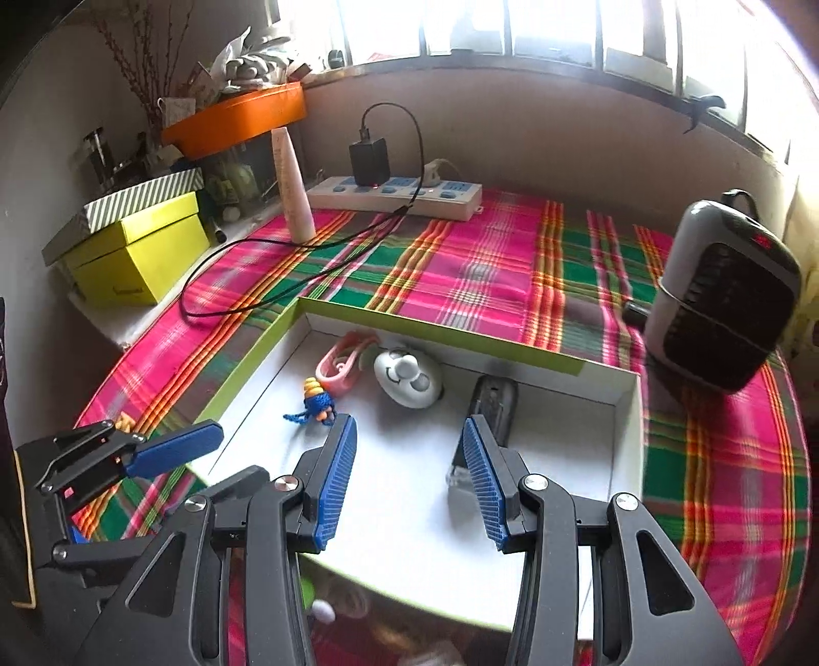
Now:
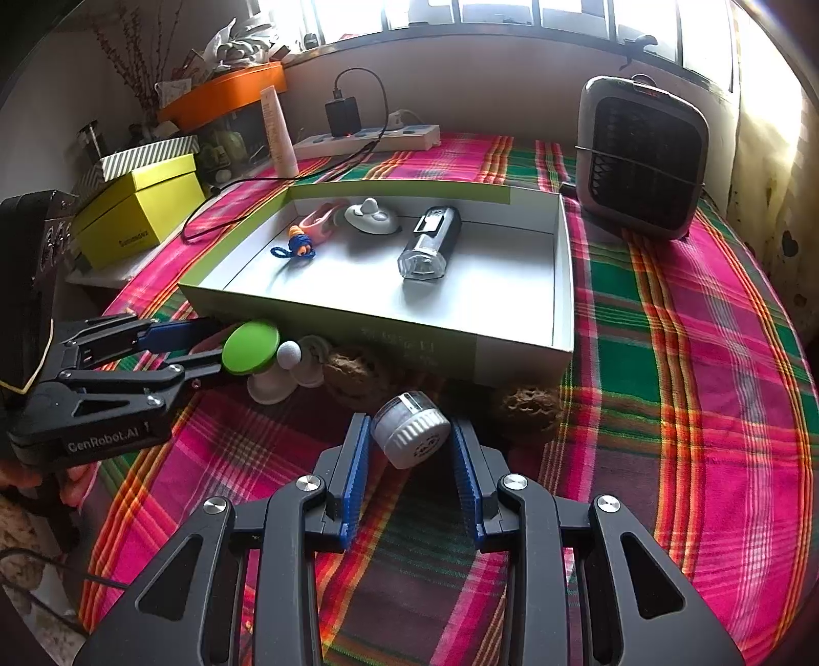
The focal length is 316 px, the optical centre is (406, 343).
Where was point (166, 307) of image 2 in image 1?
[166, 427]
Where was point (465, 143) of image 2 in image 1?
[510, 211]
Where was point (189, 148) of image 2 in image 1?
[191, 185]
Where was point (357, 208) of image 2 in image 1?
[391, 365]
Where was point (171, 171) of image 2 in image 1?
[167, 217]
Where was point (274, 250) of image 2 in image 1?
[290, 414]
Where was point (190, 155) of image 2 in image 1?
[191, 194]
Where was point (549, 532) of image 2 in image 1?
on the gripper
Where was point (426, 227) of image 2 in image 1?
hidden
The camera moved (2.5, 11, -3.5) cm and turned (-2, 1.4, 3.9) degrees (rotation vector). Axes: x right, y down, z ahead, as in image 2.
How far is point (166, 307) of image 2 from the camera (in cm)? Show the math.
Match in image 1: (166, 427)
Lens distortion: too large to triangulate
Depth by eye ≈ 22.9 cm
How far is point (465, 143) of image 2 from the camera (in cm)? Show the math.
Match in image 1: (510, 211)
Lens distortion: too large to triangulate
Depth by eye ≈ 39.7 cm
